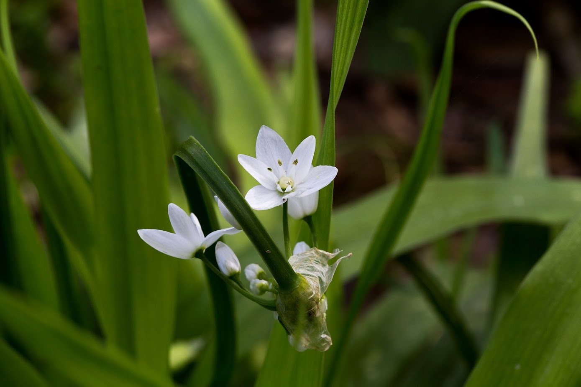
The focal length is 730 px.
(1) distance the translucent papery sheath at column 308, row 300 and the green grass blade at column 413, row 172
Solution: 62 mm
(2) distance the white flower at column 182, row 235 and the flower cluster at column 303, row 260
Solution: 21 mm
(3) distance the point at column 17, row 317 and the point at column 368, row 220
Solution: 141 mm
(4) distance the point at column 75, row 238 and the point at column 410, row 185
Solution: 88 mm
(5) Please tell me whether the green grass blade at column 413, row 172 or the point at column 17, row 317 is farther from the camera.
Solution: the green grass blade at column 413, row 172
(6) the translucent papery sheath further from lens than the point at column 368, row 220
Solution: no
